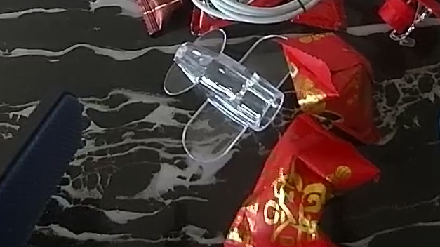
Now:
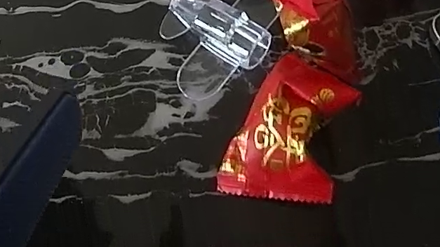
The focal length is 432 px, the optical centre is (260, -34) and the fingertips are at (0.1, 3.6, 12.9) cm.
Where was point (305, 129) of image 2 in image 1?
[318, 207]
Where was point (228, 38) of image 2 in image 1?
[237, 99]
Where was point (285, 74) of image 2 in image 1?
[298, 146]
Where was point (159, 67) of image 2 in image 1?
[163, 124]
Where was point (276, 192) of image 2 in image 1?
out of view
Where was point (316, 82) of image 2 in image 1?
[332, 157]
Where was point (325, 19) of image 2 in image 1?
[344, 89]
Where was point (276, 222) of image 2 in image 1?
out of view
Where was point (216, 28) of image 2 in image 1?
[224, 87]
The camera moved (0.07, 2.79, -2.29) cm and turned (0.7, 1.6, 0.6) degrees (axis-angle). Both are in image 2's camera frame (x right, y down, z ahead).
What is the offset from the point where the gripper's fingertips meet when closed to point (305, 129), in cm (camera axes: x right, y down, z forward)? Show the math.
Match in image 1: (318, 207)
Lens distortion: too large to triangulate
Depth ≈ 17.4 cm
Right of the camera ≈ 1.9 cm
Down from the camera ≈ 6.9 cm
Offset = (right, down, depth) − fingertips = (1.9, 6.9, 17.4) − (0.1, 3.6, 12.9) = (1.8, 3.3, 4.5) cm
Between the fingers? no
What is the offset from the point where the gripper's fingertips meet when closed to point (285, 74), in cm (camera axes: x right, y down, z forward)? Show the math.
Match in image 1: (298, 146)
Lens distortion: too large to triangulate
Depth ≈ 19.2 cm
Right of the camera = (x − centre x) × depth ÷ focal length = (285 − 260) × 19.2 ÷ 432 = 1.1 cm
Down from the camera = (y − centre y) × depth ÷ focal length = (74 − (-34)) × 19.2 ÷ 432 = 4.8 cm
Offset = (right, down, depth) − fingertips = (1.1, 4.8, 19.2) − (0.1, 3.6, 12.9) = (1.0, 1.2, 6.3) cm
Between the fingers? no
